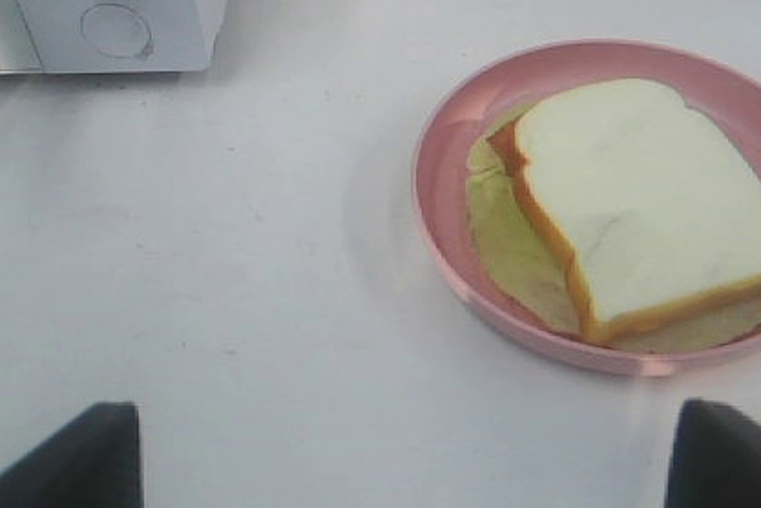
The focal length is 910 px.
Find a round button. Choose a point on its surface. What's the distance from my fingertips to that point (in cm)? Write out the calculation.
Where the fingertips would meet: pixel (407, 466), depth ≈ 12.0 cm
Round button: pixel (117, 28), depth ≈ 49.2 cm
Forward = object depth - fingertip depth = 49.2 - 12.0 = 37.2 cm
Right of the fingertips ≈ -15.5 cm
Down from the fingertips ≈ -13.9 cm
Straight-line distance = sqrt(forward^2 + right^2 + down^2) = sqrt(37.2^2 + (-15.5)^2 + (-13.9)^2) = 42.6 cm
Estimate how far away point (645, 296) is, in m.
0.374
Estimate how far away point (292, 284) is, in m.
0.441
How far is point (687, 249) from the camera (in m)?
0.389
